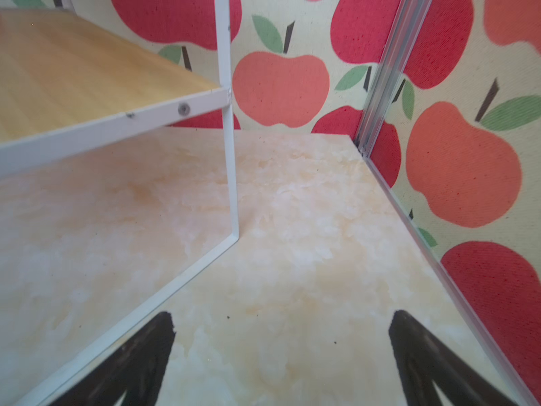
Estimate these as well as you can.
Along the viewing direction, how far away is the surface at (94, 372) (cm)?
Around 6.7 centimeters.

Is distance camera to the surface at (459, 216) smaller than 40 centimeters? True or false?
True.

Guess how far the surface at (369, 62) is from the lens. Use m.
It's 0.413 meters away.

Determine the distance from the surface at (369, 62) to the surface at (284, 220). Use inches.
My estimate is 13.4 inches.

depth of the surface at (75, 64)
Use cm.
Around 15.8 centimeters.

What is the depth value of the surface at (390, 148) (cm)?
Its depth is about 43.4 centimeters.

